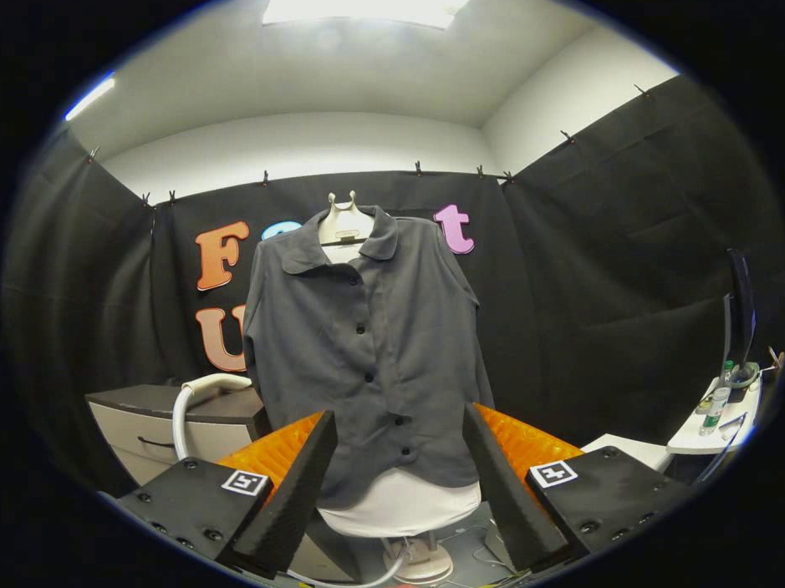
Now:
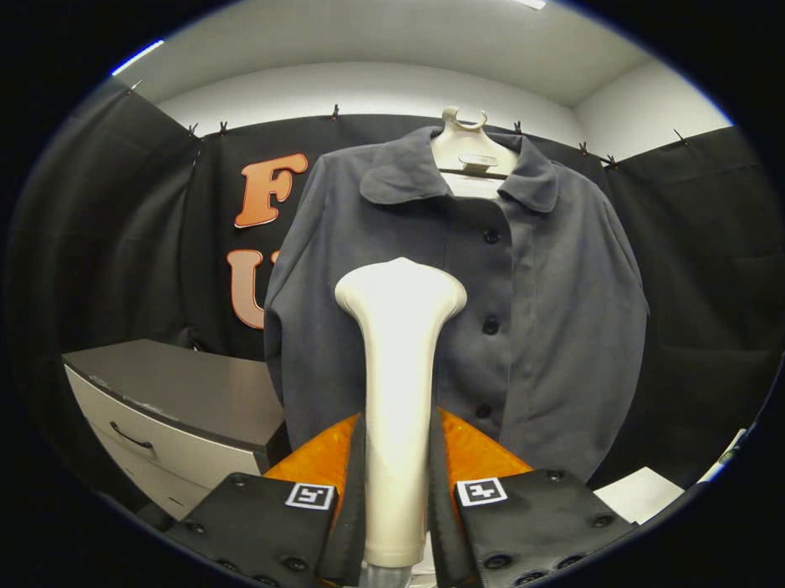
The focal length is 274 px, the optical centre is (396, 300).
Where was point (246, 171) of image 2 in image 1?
[199, 240]
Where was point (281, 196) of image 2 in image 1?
[231, 261]
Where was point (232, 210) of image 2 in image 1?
[193, 275]
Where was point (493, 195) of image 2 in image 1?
[356, 255]
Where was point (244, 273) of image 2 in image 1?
[212, 327]
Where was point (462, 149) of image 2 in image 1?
[339, 226]
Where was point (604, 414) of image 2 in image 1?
[459, 373]
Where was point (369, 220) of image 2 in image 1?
[289, 282]
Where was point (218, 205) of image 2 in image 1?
[179, 271]
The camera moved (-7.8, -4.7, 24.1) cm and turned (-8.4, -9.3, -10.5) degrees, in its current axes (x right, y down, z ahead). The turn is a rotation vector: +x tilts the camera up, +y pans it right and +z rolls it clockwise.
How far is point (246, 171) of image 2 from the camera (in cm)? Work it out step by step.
Match in image 1: (199, 240)
Lens distortion: too large to triangulate
Depth by eye: about 95.3 cm
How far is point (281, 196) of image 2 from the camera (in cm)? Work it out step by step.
Match in image 1: (231, 261)
Lens distortion: too large to triangulate
Depth by eye: about 95.1 cm
